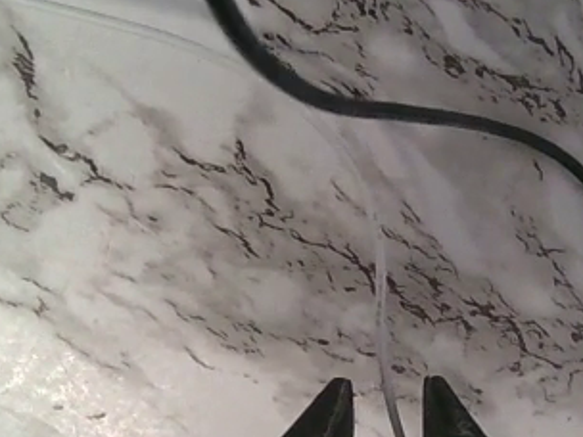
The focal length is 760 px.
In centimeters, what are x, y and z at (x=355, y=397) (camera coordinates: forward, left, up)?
(16.8, -1.5, -4.1)

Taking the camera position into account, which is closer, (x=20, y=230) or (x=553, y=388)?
(x=20, y=230)

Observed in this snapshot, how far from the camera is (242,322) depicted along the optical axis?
0.517 ft

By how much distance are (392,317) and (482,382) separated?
30 millimetres

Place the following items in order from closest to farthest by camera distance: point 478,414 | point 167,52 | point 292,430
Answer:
point 292,430 < point 167,52 < point 478,414

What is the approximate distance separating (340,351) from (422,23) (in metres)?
0.070

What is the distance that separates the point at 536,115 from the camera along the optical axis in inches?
6.02

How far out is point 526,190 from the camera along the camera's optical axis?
0.518 ft

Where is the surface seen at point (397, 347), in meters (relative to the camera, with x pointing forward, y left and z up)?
(0.165, -0.024, -0.029)

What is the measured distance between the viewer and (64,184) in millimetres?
144

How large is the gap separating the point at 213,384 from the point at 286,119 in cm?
5.8

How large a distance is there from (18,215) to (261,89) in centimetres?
4.9

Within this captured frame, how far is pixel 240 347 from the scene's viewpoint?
0.523 feet

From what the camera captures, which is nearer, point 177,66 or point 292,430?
point 292,430

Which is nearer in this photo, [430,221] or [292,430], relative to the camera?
[292,430]

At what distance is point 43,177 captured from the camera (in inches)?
5.62

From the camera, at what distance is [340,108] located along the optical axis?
147 mm

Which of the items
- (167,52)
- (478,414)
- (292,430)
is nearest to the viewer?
(292,430)

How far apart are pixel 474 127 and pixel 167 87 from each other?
0.059m

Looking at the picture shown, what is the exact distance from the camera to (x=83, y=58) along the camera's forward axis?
0.138 m

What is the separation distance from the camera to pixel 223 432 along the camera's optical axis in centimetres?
16.5

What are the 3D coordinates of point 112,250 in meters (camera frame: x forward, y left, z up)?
(0.149, 0.033, -0.006)
